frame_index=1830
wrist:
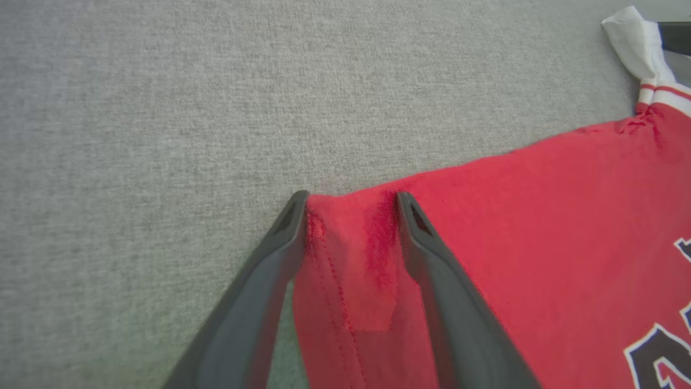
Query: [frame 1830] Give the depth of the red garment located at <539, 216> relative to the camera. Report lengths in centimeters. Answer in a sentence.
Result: The red garment located at <539, 216> sits about 12.5 cm away.
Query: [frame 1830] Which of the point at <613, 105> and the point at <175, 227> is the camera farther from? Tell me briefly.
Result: Probably the point at <613, 105>.
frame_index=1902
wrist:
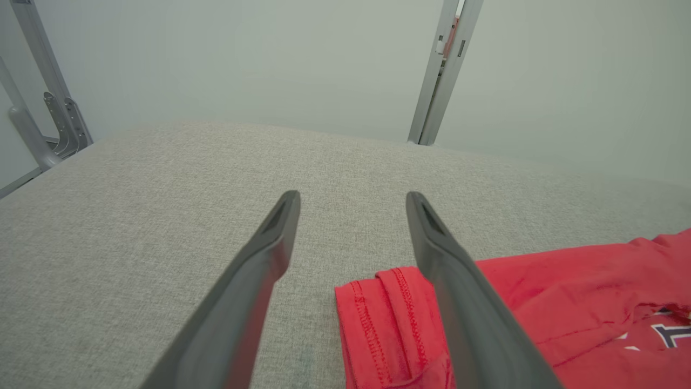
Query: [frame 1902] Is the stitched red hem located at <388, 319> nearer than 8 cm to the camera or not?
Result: No.
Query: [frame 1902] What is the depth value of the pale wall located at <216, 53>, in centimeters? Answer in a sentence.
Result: It's 64.0 cm away.
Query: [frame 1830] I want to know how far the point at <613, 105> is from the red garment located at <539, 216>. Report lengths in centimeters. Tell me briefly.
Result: Looks like 12.4 cm.
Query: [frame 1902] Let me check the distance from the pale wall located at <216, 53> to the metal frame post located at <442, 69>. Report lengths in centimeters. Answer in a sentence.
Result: The distance is about 55.6 cm.
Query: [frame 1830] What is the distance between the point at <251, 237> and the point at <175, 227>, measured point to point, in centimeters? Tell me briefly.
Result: 2.6 cm
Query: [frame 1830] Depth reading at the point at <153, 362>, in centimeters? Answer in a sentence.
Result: I'd say 7.8 cm.
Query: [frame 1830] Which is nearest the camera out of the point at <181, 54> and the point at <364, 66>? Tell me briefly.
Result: Going with the point at <181, 54>.
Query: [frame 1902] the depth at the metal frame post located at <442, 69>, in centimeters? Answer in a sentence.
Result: The depth is 63.2 cm.
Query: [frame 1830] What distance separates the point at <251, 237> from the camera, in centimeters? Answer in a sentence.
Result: It's roughly 9.4 cm from the lens.
